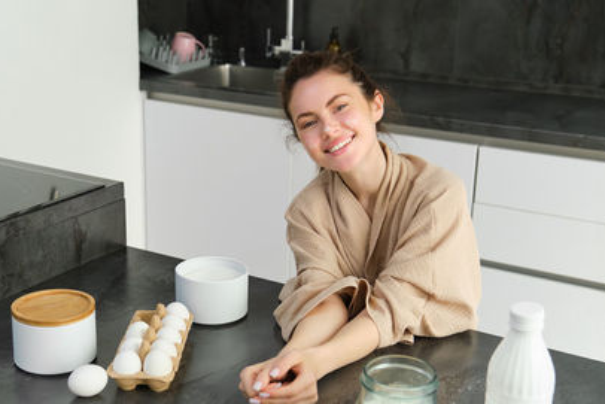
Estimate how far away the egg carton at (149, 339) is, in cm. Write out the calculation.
Opposite edges: (171, 303), (132, 390)
True size ~ 12.5 cm
Apparent size = sqrt((171 - 132)**2 + (390 - 303)**2) = 95 px
Focal length ~ 940 px
Distance = focal length * true size / apparent size = 940 * 12.5 / 95 = 123.7 cm
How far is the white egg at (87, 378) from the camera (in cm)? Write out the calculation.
Opposite edges: (67, 380), (108, 380)
True size ~ 5.2 cm
Apparent size = 108 - 67 = 41 px
Distance = focal length * true size / apparent size = 940 * 5.2 / 41 = 119.2 cm
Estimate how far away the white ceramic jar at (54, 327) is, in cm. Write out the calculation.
Opposite edges: (54, 288), (54, 375)
True size ~ 11.5 cm
Apparent size = 375 - 288 = 87 px
Distance = focal length * true size / apparent size = 940 * 11.5 / 87 = 124.3 cm
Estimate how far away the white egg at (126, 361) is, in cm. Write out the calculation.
Opposite edges: (111, 362), (142, 362)
True size ~ 3.8 cm
Apparent size = 142 - 111 = 31 px
Distance = focal length * true size / apparent size = 940 * 3.8 / 31 = 115.2 cm
